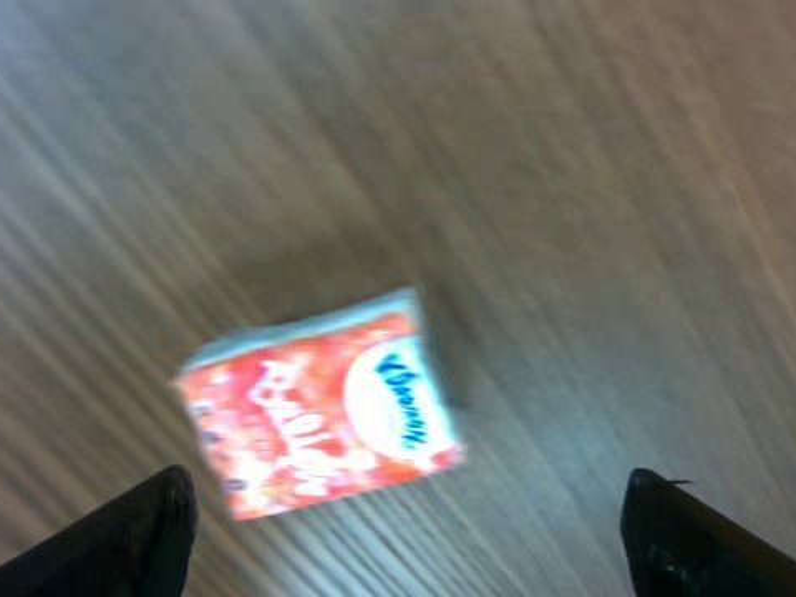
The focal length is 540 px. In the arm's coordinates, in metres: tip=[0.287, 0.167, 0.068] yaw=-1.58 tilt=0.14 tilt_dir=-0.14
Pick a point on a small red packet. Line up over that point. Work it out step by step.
Small red packet: at (312, 398)
Where the gripper would land: (406, 374)
Offset right in the image ~ -0.025 m
Offset up in the image ~ -0.007 m
Image right, in the arm's axes = (cos(yaw), sin(yaw)) = (cos(-1.58), sin(-1.58)) = (-0.009, -1.000)
Image up, in the arm's axes = (-sin(yaw), cos(yaw)) = (1.000, -0.009)
Move = offset right * image right + offset up * image up = -0.025 * (-0.009, -1.000) + (-0.007) * (1.000, -0.009) = (-0.007, 0.025) m
Goal = tip + move = (0.287, 0.167) + (-0.007, 0.025) = (0.280, 0.192) m
Length of the move = sqrt((-0.007)**2 + 0.025**2) = 0.026 m
Lined up to begin with (within 0.02 m)? 0.026 >= 0.02, so no
